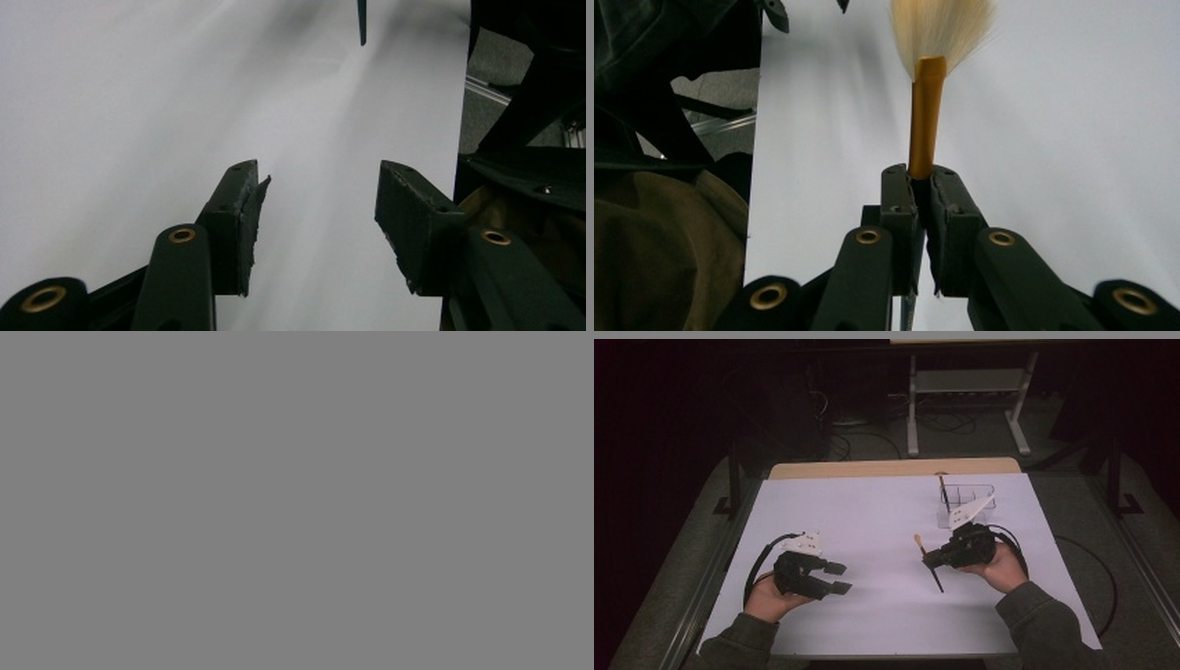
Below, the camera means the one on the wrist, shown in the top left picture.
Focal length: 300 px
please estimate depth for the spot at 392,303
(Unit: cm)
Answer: 19.1
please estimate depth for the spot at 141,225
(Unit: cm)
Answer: 18.8
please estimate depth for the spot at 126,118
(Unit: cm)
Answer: 22.3
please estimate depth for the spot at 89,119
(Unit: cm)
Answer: 21.8
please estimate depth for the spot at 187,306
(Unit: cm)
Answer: 5.0
